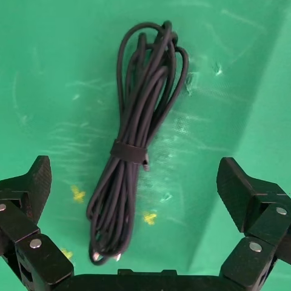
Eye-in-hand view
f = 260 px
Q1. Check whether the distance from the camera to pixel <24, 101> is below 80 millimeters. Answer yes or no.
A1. No

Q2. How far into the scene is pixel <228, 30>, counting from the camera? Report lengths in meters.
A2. 0.183 meters

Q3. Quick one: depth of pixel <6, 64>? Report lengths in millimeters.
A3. 185 millimeters

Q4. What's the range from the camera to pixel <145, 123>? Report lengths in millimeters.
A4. 172 millimeters

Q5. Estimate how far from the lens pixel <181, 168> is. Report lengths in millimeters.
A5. 199 millimeters

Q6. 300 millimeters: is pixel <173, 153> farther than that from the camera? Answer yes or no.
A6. No

